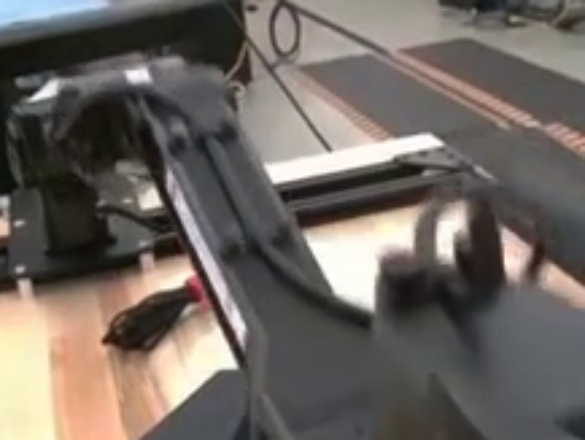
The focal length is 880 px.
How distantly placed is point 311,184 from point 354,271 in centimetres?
16.5

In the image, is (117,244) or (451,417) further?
(117,244)

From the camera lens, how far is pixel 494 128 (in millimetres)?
3713

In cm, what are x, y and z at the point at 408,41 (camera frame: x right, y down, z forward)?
(66.5, -102.4, 516.1)

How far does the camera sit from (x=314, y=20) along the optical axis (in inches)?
227.03

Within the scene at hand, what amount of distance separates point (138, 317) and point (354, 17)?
17.488 feet

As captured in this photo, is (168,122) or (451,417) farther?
(168,122)

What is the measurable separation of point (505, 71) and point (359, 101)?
80.6cm

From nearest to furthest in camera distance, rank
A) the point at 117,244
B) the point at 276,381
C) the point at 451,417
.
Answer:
1. the point at 451,417
2. the point at 276,381
3. the point at 117,244

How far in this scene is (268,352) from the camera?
0.31m

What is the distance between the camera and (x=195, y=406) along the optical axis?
0.09 m

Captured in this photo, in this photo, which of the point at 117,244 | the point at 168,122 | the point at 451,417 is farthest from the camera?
the point at 117,244

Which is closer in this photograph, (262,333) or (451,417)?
(451,417)

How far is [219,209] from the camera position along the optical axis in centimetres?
37.0

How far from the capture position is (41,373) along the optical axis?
0.64m

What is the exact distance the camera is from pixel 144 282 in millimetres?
759

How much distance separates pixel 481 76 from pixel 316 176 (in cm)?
367.7

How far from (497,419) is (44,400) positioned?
568mm

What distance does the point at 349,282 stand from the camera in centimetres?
72.8

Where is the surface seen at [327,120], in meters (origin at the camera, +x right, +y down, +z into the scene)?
(0.153, -0.445, 3.990)

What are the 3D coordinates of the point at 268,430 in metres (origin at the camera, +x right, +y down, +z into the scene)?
(-0.008, 0.070, 0.288)

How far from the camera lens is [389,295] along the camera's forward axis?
9.79 inches

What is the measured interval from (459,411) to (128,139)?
35.2 centimetres
